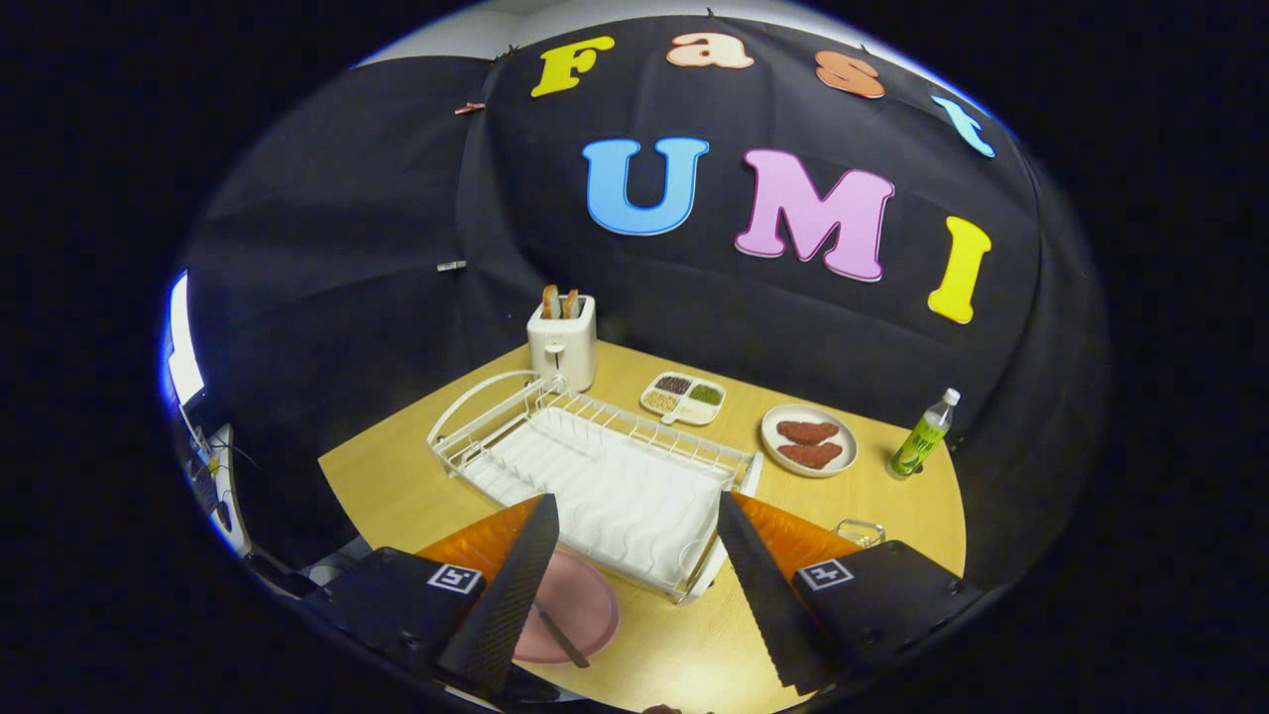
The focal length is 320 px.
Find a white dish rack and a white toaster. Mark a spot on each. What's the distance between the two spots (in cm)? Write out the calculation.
White dish rack: at (636, 477), depth ≈ 44.0 cm
White toaster: at (561, 338), depth ≈ 56.2 cm
Offset across the image ≈ 27.5 cm
Depth offset = 56.2 − 44.0 = 12.2 cm
Distance = √(offset across the image² + depth offset²) = √(27.5² + 12.2²) = 30.1 cm
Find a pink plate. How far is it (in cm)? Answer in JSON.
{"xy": [575, 591], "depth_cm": 26.0}
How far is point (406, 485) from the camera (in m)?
0.363
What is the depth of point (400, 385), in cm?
79.6
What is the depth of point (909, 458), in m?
0.422
